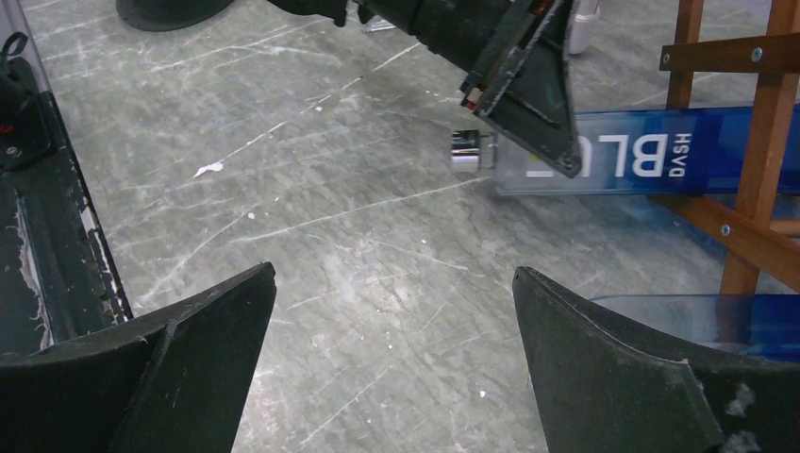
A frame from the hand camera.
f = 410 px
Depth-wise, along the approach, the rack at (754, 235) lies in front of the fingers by 67 mm.
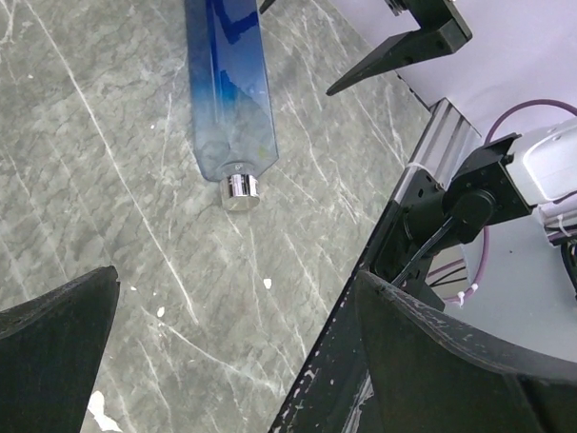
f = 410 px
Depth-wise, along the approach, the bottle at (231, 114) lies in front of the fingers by 241 mm.
